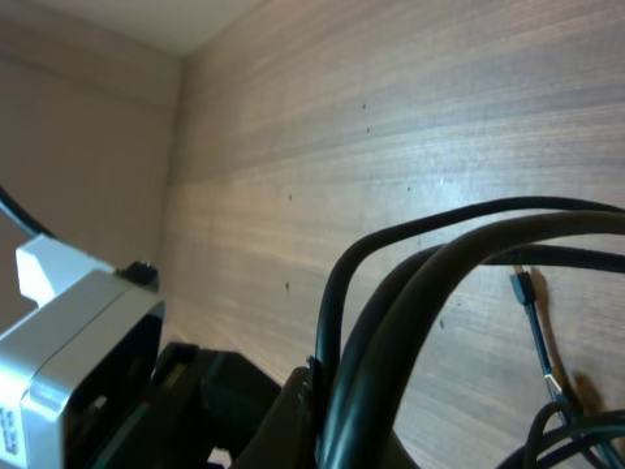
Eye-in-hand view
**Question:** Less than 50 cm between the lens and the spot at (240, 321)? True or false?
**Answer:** false

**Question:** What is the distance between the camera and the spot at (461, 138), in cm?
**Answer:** roughly 35.0 cm

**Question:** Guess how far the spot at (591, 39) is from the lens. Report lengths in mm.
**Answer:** roughly 274 mm

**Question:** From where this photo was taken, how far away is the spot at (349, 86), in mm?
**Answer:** roughly 473 mm

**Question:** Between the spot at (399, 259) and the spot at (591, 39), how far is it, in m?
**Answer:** roughly 0.219 m

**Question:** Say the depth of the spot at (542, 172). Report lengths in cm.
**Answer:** roughly 29.3 cm

